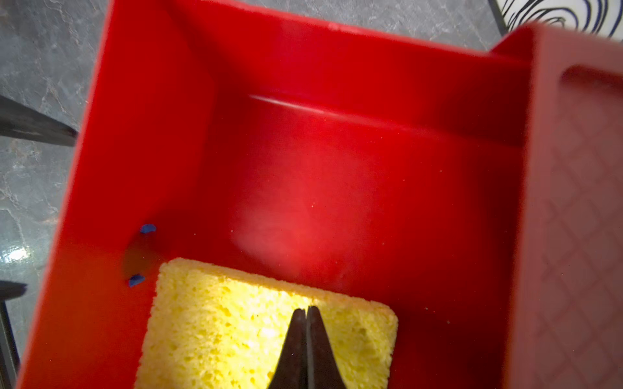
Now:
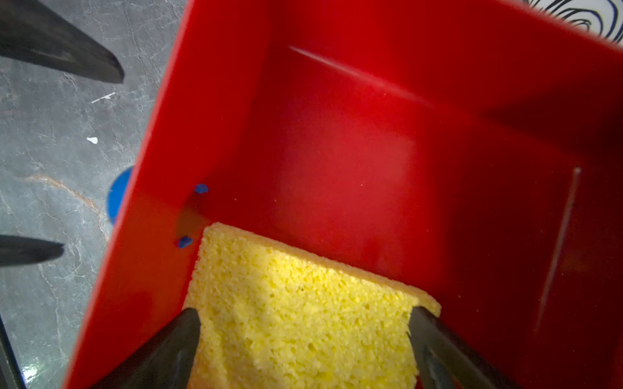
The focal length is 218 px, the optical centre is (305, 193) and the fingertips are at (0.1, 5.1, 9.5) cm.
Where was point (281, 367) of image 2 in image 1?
out of view
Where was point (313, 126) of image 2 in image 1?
[264, 157]
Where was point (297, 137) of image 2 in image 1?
[250, 169]
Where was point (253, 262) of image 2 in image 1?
[207, 292]
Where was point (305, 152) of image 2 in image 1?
[257, 181]
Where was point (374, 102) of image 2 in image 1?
[318, 129]
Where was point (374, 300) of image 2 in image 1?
[328, 319]
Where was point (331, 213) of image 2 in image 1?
[286, 237]
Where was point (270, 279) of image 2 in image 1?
[225, 308]
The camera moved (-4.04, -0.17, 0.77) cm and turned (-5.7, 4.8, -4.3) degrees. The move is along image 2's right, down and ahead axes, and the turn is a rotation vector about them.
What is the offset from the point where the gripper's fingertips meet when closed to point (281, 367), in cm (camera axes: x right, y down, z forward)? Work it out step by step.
In image 1: out of view, so can't triangulate
Depth by eye ≈ 10.9 cm
Right of the camera ≈ -1.2 cm
Down from the camera ≈ 8.1 cm
Offset = (right, down, depth) − fingertips = (-1.2, 8.1, 10.9) − (0.1, 5.1, 9.5) = (-1.3, 3.0, 1.4) cm
Between the fingers? no
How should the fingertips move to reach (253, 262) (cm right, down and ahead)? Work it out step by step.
In image 1: (207, 292)
Lens distortion: small
With the camera's turn undone = (207, 292) rotated by (5.7, -4.8, 4.3) degrees = (182, 262)
Disparity in x = 182 − 253 = -71 px
Pixels from centre = 182 − 305 = -123 px
Depth = (focal length × move right − pixels from centre × move ahead) ÷ disparity = (218 × (-4.04) − (-123) × 0.77) ÷ (-71) = (-880.72 − (-94.71)) ÷ (-71) = -786.01 ÷ (-71) = 11.1 cm
Right of the camera ≈ -2.7 cm
Down from the camera ≈ 3.3 cm
Offset = (right, down, depth) − fingertips = (-2.7, 3.3, 11.1) − (0.1, 5.1, 9.5) = (-2.8, -1.8, 1.6) cm
Between the fingers? no
